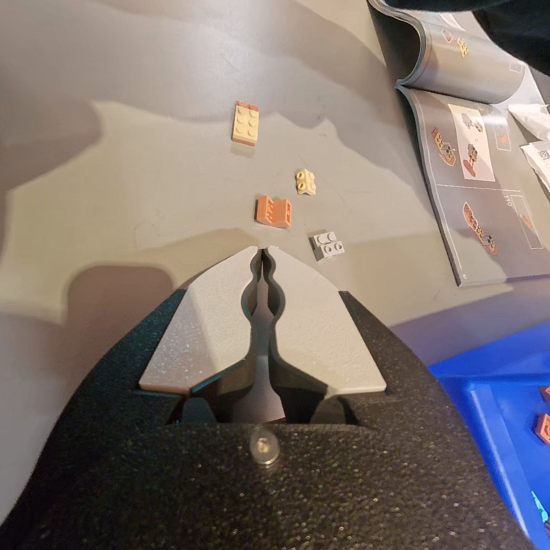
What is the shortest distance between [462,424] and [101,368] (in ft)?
0.288

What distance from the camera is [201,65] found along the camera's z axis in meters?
0.178

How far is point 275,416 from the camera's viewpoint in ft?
0.458

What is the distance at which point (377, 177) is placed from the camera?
210 millimetres

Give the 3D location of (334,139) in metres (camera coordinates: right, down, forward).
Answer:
(0.046, -0.107, 0.204)

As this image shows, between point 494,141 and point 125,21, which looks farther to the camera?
point 494,141

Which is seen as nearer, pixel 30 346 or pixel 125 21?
pixel 30 346

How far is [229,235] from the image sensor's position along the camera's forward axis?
155 mm

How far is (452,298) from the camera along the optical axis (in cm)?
20.4

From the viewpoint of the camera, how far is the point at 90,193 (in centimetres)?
13.4

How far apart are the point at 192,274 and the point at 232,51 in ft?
0.582

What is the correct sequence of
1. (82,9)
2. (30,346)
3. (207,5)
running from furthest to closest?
(207,5) > (82,9) > (30,346)

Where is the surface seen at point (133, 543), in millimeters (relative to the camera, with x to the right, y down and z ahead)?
(-21, 40, 39)

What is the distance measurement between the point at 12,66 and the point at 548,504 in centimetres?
42.2

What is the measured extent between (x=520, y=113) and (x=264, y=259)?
0.374 meters

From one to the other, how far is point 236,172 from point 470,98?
0.268 meters

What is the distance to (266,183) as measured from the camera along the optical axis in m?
0.173

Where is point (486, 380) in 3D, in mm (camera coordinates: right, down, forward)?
(89, 45, 116)

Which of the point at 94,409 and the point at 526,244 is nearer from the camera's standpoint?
the point at 94,409

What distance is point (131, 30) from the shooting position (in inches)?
6.49

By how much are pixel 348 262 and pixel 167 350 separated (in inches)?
5.44

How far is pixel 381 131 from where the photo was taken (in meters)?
0.225

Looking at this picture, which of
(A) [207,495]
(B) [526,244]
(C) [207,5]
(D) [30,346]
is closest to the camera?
(A) [207,495]
